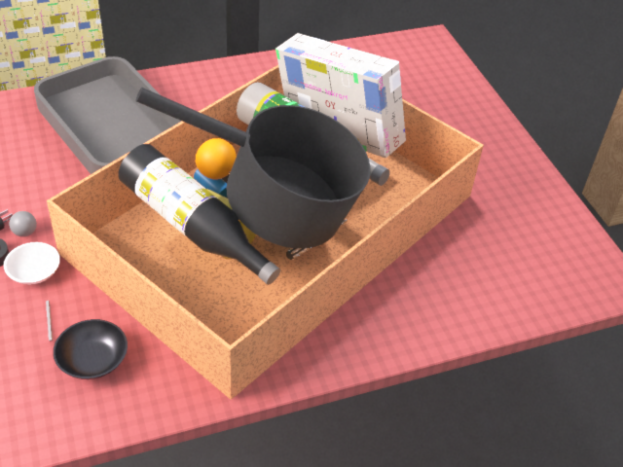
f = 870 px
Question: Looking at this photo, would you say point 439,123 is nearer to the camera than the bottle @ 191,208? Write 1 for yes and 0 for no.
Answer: 0

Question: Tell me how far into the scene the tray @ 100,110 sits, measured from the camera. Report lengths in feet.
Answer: 5.5 feet

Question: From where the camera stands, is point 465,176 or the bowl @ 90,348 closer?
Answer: the bowl @ 90,348

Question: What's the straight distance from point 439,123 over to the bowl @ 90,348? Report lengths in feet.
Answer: 2.3 feet

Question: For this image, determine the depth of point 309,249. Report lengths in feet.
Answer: 4.8 feet

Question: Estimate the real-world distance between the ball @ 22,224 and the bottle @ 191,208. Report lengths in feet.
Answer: 1.0 feet

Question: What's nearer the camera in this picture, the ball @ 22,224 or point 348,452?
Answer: the ball @ 22,224

